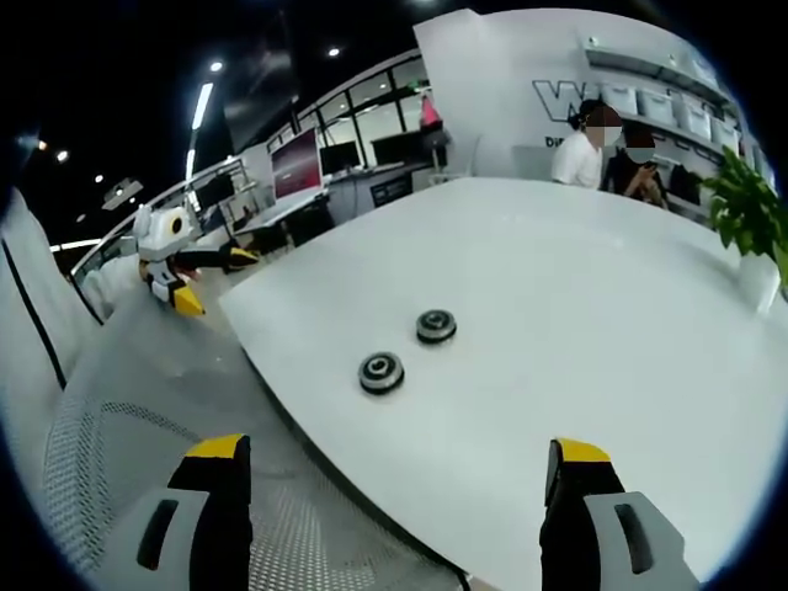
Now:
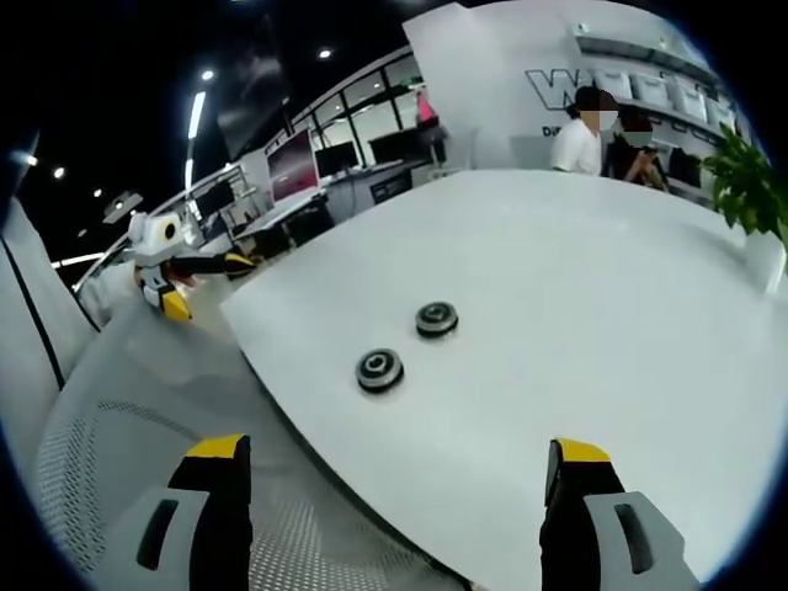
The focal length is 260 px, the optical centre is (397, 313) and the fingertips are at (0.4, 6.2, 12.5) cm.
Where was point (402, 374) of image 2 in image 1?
[402, 378]
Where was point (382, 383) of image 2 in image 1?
[383, 385]
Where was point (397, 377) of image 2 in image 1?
[398, 380]
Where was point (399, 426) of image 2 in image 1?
[400, 430]
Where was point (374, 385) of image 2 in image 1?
[376, 387]
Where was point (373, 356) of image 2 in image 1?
[376, 359]
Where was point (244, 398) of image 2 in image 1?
[244, 394]
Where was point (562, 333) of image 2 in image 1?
[556, 343]
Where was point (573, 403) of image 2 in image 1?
[566, 411]
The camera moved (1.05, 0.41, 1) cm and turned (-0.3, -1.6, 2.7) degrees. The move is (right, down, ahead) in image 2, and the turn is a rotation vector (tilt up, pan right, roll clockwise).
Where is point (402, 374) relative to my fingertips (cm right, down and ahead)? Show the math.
Same point in image 1: (402, 378)
Lens distortion: too large to triangulate
Depth by eye: about 22.3 cm
Right of the camera: about 0.4 cm
Down from the camera: about 5.4 cm
Offset = (right, down, depth) - fingertips = (0.4, 5.4, 22.3) - (0.4, 6.2, 12.5) = (0.0, -0.8, 9.8) cm
Is that point where the fingertips would close? no
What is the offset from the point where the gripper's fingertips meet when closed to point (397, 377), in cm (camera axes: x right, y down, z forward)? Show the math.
Same point in image 1: (398, 380)
Lens distortion: too large to triangulate
Depth by eye: about 21.5 cm
Right of the camera = (x - centre x) * depth / focal length = (397 - 397) * 21.5 / 260 = 0.0 cm
Down from the camera = (y - centre y) * depth / focal length = (377 - 313) * 21.5 / 260 = 5.3 cm
Offset = (right, down, depth) - fingertips = (0.0, 5.3, 21.5) - (0.4, 6.2, 12.5) = (-0.4, -0.9, 9.0) cm
Is that point where the fingertips would close? no
